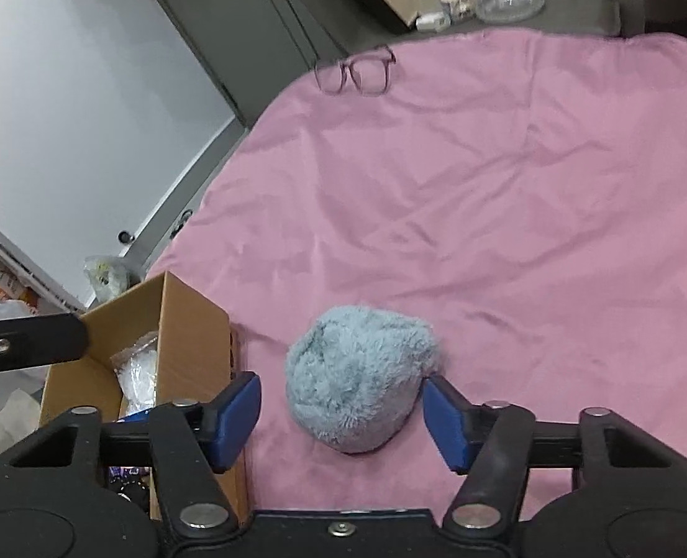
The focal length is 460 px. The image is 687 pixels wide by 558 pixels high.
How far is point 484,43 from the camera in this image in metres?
0.501

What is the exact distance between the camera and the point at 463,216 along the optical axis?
1.240ft

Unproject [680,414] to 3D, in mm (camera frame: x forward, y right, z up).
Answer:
(200, 187, -76)

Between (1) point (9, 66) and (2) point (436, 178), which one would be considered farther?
(1) point (9, 66)

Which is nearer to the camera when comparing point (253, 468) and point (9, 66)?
point (253, 468)

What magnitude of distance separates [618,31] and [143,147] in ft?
4.710

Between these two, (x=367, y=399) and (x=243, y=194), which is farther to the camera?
(x=243, y=194)

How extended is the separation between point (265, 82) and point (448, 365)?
1.481 metres

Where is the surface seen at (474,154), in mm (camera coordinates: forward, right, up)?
(414, 124, 117)

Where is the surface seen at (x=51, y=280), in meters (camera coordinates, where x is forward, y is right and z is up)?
(1.270, -0.929, -0.009)

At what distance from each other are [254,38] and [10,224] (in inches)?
38.25

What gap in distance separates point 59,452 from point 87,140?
149.5 cm

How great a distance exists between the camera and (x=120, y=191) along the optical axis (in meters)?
1.406

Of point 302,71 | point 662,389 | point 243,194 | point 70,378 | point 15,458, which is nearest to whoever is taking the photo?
point 15,458

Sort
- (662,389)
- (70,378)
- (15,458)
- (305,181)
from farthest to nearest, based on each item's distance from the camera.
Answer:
(305,181)
(70,378)
(662,389)
(15,458)

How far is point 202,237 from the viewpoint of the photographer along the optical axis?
0.532 m

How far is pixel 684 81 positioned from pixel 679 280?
23.3 cm

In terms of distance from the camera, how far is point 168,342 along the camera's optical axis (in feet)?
1.012

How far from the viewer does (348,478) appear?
28.4 centimetres

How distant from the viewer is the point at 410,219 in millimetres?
403

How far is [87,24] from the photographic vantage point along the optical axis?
116.0cm

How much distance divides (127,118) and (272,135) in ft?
3.495

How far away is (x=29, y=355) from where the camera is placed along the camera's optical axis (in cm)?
14.6
